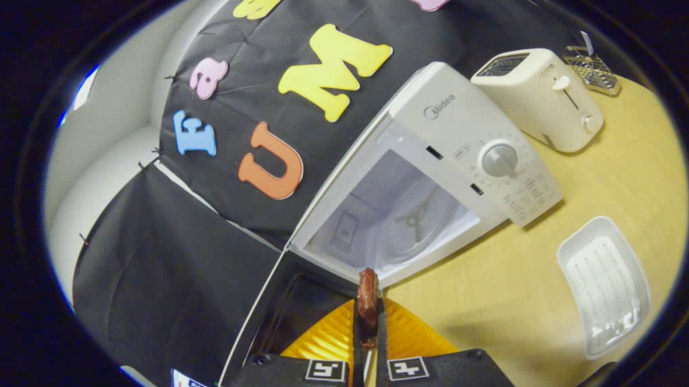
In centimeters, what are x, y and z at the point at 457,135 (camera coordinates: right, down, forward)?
(10.4, -6.5, 17.7)

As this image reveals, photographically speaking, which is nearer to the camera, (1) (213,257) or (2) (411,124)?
(2) (411,124)

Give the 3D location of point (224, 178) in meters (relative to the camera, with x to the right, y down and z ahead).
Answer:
(-0.564, -0.093, 0.906)

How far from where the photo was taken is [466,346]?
168 millimetres

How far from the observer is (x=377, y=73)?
0.584m

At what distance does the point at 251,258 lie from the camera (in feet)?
3.393

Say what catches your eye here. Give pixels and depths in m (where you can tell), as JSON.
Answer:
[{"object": "white ridged tray", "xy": [603, 284]}, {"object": "wire rack", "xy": [590, 71]}, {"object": "white microwave", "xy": [465, 128], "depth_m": 0.171}, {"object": "cream toaster", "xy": [543, 94]}]

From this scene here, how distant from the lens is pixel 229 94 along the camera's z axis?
0.725 metres

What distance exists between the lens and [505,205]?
20.6cm

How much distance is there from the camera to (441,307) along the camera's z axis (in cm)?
25.9

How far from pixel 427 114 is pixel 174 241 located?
1.315 metres

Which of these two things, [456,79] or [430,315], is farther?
[430,315]

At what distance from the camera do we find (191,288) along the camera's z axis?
2.616 feet

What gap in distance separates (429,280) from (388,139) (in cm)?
27.6

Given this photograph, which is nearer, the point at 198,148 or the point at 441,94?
the point at 441,94

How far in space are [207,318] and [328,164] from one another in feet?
3.350

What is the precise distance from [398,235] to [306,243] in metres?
0.191

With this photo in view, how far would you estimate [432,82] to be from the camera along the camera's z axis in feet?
0.511
